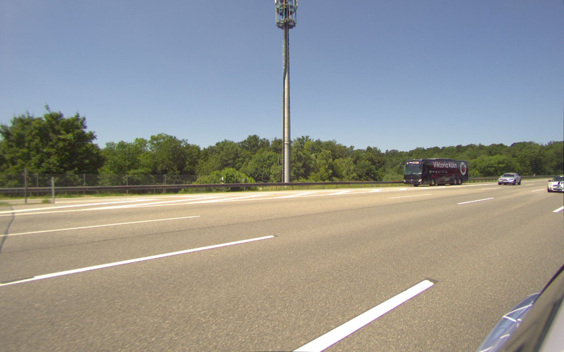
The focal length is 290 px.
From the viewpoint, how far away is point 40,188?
20.2 meters

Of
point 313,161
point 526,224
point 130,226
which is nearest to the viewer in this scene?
point 130,226

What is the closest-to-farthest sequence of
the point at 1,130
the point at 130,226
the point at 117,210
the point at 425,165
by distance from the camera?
the point at 130,226
the point at 117,210
the point at 1,130
the point at 425,165

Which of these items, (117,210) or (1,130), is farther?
(1,130)

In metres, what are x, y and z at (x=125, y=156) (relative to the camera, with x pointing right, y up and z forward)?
(-37.73, 3.82, 72.17)

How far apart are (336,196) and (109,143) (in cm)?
7093

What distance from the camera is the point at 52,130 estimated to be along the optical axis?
23118mm

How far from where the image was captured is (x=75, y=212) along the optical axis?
1012cm

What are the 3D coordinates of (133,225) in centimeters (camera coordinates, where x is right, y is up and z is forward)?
(-383, -135, 772)

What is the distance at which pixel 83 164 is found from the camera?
2484cm

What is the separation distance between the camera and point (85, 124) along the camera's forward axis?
25.9 meters

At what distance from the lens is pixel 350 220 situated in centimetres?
898

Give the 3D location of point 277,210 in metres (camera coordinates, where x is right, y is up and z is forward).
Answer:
(-0.01, -1.38, 11.18)

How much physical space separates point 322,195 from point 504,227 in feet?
35.9

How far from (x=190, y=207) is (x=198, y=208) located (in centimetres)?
35

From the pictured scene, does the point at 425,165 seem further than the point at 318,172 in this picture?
No

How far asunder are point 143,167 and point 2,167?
177ft

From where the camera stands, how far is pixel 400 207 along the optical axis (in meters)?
12.4

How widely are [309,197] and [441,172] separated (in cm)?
2909

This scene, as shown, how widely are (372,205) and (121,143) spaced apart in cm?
7385

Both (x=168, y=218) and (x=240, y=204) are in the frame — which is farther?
(x=240, y=204)

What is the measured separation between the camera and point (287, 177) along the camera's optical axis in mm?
61157

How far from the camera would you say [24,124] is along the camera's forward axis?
76.6 feet
